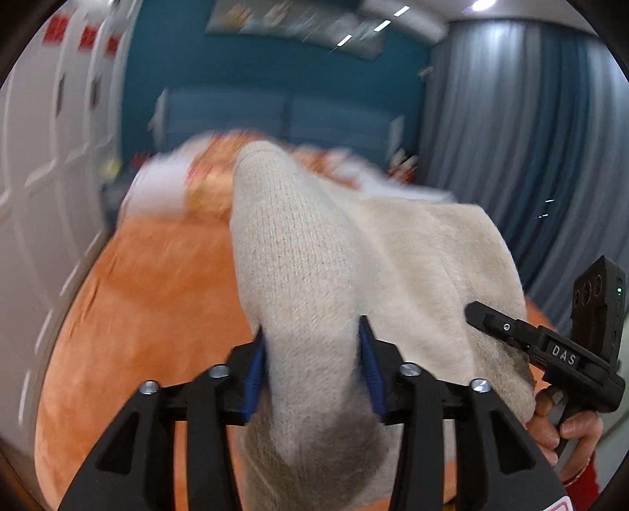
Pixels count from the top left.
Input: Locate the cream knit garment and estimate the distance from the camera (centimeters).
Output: 315,283, 10.8 cm
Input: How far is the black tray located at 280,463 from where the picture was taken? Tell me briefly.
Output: The camera can't see the black tray from here.
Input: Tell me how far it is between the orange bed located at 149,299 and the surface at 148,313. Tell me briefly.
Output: Approximately 5.3 cm.
